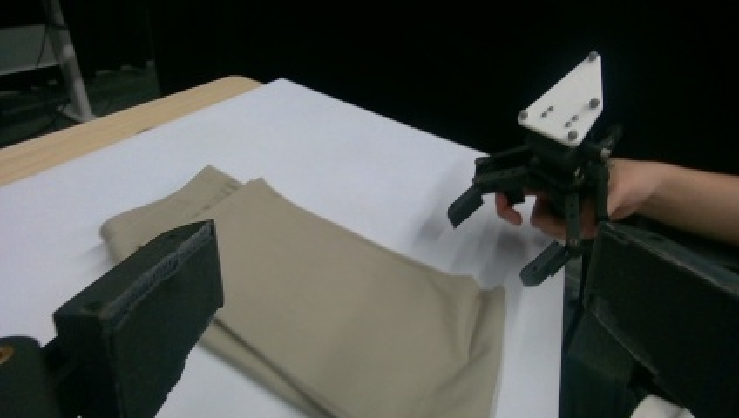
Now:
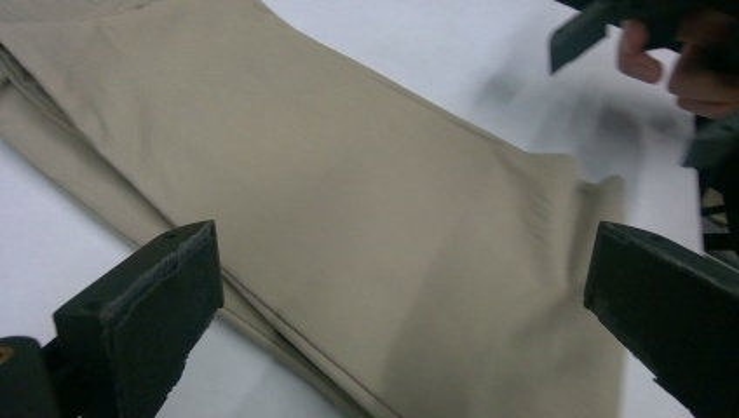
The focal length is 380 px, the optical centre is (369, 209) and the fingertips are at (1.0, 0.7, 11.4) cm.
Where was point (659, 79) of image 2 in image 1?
[521, 223]
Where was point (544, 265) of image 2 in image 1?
[454, 348]
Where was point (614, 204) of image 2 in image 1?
[498, 306]
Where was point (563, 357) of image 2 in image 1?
[461, 399]
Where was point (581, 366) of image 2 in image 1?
[467, 402]
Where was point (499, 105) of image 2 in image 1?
[429, 243]
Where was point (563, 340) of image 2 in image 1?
[462, 390]
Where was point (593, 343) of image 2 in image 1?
[476, 390]
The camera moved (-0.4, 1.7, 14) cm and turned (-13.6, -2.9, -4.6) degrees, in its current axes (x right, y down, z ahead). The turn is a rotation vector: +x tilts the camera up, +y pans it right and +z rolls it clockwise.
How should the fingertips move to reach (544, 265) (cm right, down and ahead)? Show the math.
In image 1: (454, 348)
Lens distortion: small
With the camera's turn undone = (454, 348) rotated by (13.6, 2.9, 4.6) degrees = (462, 260)
Shift in x = 462 - 544 = -82 px
Pixels from centre = 462 - 369 = 93 px
Depth = (focal length * move right - pixels from centre * move ahead) / shift = (380 * (-0.4) - 93 * 14) / (-82) = (-152 - 1302) / (-82) = -1454 / (-82) = 17.7 cm
Right of the camera = (x - centre x) * depth / focal length = (544 - 369) * 17.7 / 380 = 8.2 cm
Down from the camera = (y - centre y) * depth / focal length = (265 - 209) * 17.7 / 380 = 2.6 cm
Offset = (right, down, depth) - fingertips = (8.2, 2.6, 17.7) - (1.0, 0.7, 11.4) = (7.2, 1.9, 6.3) cm
Between the fingers? no
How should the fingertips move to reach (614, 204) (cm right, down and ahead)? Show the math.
In image 1: (498, 306)
Lens distortion: small
With the camera's turn undone = (498, 306) rotated by (13.6, 2.9, 4.6) degrees = (510, 225)
Shift in x = 510 - 614 = -104 px
Pixels from centre = 510 - 369 = 141 px
Depth = (focal length * move right - pixels from centre * move ahead) / shift = (380 * (-0.4) - 141 * 14) / (-104) = (-152 - 1974) / (-104) = -2126 / (-104) = 20.4 cm
Right of the camera ~ 13.3 cm
Down from the camera ~ -0.3 cm
Offset = (right, down, depth) - fingertips = (13.3, -0.3, 20.4) - (1.0, 0.7, 11.4) = (12.3, -1.0, 9.0) cm
Between the fingers? no
